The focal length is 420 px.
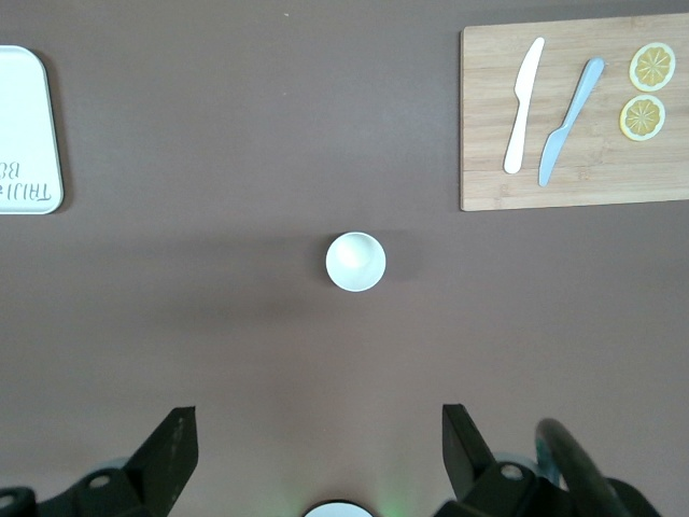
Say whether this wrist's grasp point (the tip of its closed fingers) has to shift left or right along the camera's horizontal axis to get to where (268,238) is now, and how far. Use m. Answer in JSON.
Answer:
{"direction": "left", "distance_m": 0.103}

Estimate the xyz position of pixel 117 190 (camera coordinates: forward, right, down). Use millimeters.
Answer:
(592, -328, -100)

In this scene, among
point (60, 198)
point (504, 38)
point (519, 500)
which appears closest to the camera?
point (519, 500)

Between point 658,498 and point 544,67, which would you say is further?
point 658,498

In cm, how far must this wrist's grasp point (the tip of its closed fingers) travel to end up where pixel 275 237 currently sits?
46.3

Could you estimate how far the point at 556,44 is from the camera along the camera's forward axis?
54.2 cm

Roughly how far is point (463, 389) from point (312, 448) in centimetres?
26.4

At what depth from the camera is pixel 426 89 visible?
56.4 centimetres

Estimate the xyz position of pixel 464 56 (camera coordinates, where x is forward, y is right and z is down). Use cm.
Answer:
(54.6, 15.5, -26.9)

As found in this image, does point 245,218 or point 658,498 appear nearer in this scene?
point 245,218

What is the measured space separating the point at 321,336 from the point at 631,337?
48.1 centimetres

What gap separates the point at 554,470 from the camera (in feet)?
0.379

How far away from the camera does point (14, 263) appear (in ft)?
2.017

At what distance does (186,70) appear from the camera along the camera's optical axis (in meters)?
0.558

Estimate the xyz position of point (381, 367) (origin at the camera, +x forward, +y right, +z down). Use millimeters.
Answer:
(652, 54, 168)

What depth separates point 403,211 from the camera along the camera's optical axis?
600 millimetres

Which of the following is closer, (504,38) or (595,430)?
(504,38)

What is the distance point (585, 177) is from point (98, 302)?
734 mm

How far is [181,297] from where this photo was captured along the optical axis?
2.057 feet

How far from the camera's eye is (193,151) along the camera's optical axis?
0.581 meters

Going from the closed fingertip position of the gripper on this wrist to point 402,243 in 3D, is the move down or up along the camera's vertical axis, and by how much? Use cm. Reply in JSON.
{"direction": "up", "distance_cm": 8.4}

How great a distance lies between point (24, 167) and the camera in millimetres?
581

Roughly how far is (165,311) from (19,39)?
1.348 feet

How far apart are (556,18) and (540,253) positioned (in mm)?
316

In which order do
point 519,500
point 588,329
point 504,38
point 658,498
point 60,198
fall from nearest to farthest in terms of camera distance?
point 519,500, point 504,38, point 60,198, point 588,329, point 658,498

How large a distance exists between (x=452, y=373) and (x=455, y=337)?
6.0cm

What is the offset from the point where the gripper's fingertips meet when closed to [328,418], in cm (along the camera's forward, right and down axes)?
(50.7, -1.8, 19.6)
